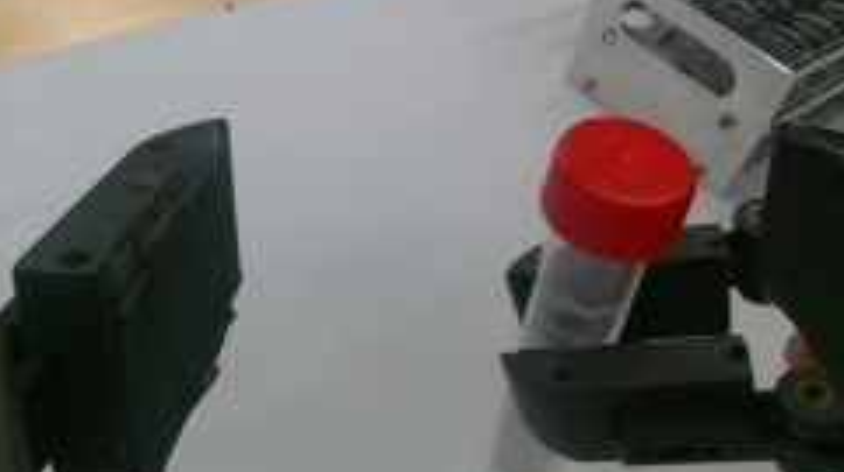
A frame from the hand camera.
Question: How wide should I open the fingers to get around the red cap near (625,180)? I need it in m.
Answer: 0.020 m

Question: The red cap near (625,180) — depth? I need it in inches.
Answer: 4.2 in

